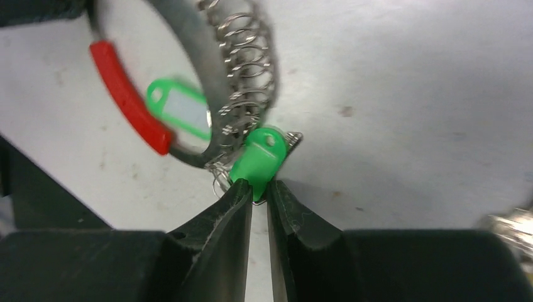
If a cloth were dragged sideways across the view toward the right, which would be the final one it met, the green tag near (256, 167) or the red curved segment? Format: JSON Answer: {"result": "the green tag"}
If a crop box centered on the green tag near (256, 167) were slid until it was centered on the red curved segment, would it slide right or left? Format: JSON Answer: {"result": "left"}
